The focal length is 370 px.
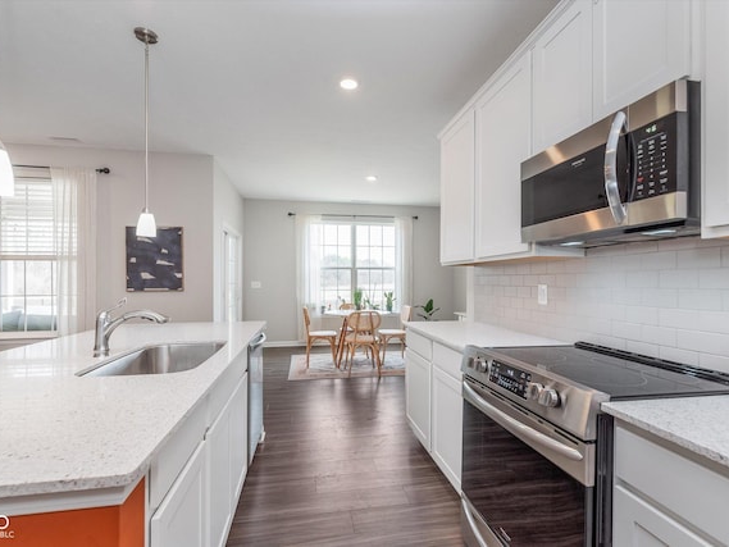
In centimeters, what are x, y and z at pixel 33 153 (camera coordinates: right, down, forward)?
(-330, -120, 378)

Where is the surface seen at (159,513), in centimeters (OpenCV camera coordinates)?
(-46, 54, 85)

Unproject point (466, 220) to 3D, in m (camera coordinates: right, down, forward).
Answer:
(0.67, -0.34, 2.42)

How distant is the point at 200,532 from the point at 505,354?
49.2 inches

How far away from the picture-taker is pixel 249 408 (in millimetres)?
2280

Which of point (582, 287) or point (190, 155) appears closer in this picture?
point (582, 287)

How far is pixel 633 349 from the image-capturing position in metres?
1.53

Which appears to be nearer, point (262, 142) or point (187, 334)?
point (187, 334)

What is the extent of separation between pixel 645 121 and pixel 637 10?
0.38 meters

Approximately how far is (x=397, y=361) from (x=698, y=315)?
4287 mm

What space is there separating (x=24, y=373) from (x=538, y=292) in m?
2.45

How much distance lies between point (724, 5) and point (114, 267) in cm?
461

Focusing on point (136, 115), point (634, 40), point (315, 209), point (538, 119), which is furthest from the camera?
point (315, 209)

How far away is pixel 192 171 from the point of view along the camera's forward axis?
402 centimetres

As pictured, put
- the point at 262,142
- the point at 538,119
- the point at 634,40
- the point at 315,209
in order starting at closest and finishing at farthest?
the point at 634,40 < the point at 538,119 < the point at 262,142 < the point at 315,209

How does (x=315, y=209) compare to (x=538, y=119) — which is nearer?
(x=538, y=119)

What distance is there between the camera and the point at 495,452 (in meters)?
1.45

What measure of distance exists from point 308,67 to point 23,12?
1407 millimetres

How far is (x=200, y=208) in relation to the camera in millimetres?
4014

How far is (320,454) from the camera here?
2539 millimetres

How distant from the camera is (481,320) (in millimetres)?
2914

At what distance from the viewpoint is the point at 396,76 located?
2401mm

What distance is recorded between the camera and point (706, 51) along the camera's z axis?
3.22 feet
